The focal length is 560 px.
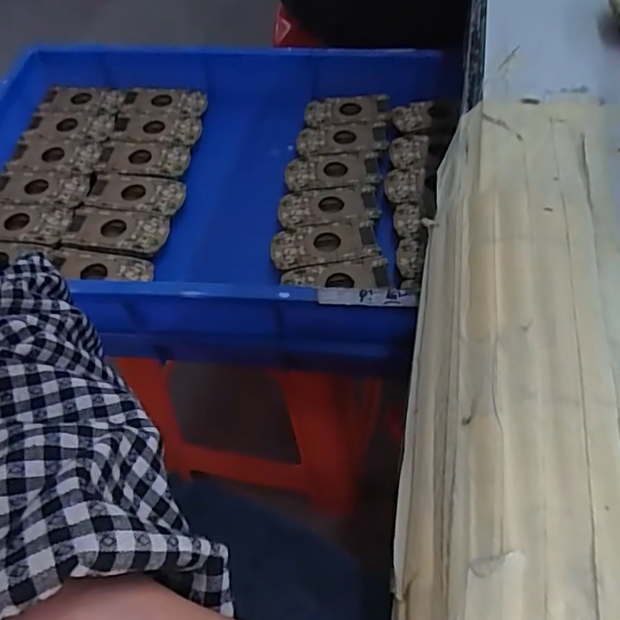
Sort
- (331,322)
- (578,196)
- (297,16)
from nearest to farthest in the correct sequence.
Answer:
(578,196) < (331,322) < (297,16)

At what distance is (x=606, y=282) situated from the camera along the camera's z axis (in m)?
0.220

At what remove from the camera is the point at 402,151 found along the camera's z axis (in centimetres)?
59.0

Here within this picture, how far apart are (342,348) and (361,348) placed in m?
0.016

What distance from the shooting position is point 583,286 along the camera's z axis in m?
0.216

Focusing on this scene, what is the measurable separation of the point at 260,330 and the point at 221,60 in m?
0.342

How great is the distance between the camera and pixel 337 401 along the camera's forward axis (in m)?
0.646

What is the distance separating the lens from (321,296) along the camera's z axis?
42.3 cm

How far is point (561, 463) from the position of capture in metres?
0.176

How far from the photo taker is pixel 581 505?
0.167m

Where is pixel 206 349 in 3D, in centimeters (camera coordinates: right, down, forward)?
(-9.7, 3.7, 52.1)

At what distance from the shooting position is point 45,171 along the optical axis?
597mm

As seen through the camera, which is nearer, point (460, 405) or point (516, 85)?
point (460, 405)

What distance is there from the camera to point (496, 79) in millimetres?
309

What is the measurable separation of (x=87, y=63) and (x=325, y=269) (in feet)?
1.318

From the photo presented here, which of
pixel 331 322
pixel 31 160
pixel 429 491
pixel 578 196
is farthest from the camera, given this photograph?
pixel 31 160

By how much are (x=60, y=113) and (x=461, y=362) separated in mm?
618

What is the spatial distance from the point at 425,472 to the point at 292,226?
0.375 meters

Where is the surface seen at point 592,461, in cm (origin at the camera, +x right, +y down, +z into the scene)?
(8.8, 4.7, 17.5)

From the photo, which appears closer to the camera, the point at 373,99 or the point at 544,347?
the point at 544,347

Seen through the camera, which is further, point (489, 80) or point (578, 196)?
point (489, 80)

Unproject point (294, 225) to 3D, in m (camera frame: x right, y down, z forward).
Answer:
(-0.015, -0.081, 0.538)

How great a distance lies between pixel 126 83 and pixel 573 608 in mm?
692
